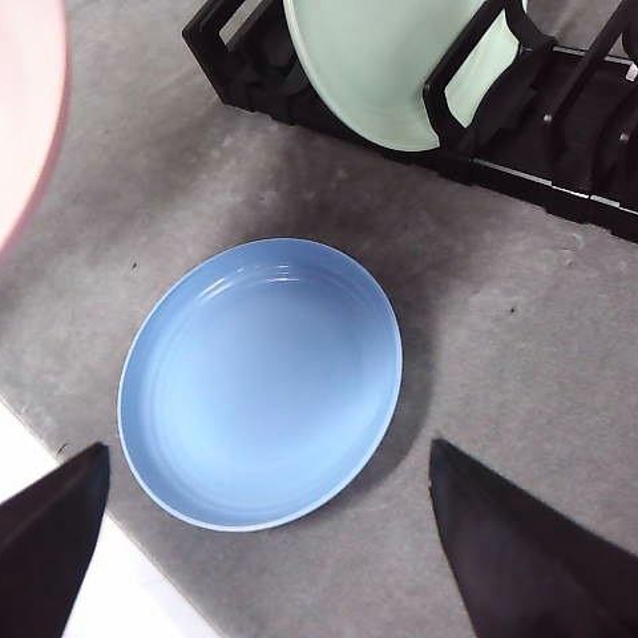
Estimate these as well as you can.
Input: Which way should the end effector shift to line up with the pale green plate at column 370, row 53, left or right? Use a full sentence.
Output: Relative to the gripper, the pale green plate at column 370, row 53 is on the right.
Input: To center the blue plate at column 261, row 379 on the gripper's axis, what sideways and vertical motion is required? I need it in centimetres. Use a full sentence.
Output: To center the blue plate at column 261, row 379 on the tool axis, the gripper moves 0.4 cm left and 11.1 cm down.
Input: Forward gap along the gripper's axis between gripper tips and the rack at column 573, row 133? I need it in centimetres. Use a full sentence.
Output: The forward distance from the fingertips along the gripper's axis to the rack at column 573, row 133 is 28.0 cm.
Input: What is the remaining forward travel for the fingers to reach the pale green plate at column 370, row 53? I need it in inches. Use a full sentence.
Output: For the fingertips to be even with the pale green plate at column 370, row 53, the arm must advance 12.5 in.
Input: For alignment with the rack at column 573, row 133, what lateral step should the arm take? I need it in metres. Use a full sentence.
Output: Taken left-right from the claw, the rack at column 573, row 133 is located 0.187 m right.
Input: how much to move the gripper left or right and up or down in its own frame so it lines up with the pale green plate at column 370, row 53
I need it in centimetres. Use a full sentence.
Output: The alignment correction needed for the pale green plate at column 370, row 53 in the gripper frame is 6.6 cm right and 9.0 cm up.
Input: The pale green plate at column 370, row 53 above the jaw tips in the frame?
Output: Yes.
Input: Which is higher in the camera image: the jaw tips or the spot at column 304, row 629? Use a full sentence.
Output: In the camera image, the jaw tips appear higher than the spot at column 304, row 629.
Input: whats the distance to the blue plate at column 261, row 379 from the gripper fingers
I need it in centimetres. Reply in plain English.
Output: Straight-line range from the fingertips to the blue plate at column 261, row 379: 27.5 cm.
